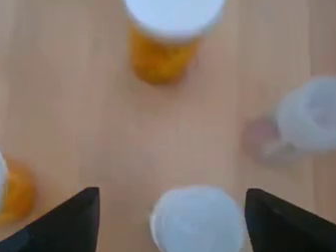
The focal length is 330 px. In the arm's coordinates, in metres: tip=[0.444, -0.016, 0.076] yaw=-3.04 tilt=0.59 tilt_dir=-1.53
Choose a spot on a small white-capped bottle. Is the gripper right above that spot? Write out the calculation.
Small white-capped bottle: pixel (200, 229)
Spot straight below the gripper: (167, 214)
Offset right in the image ~ 0.012 m
Offset up in the image ~ -0.005 m
Image right, in the arm's axes = (cos(yaw), sin(yaw)) = (cos(-3.04), sin(-3.04)) = (-0.995, -0.101)
Image up, in the arm's axes = (-sin(yaw), cos(yaw)) = (0.101, -0.995)
Move = offset right * image right + offset up * image up = 0.012 * (-0.995, -0.101) + (-0.005) * (0.101, -0.995) = (-0.012, 0.004) m
Goal = tip + move = (0.444, -0.016) + (-0.012, 0.004) = (0.432, -0.012) m
Distance to move = sqrt((-0.012)**2 + 0.004**2) = 0.013 m
Lined up (within 0.02 m)? 0.013 < 0.02, so yes
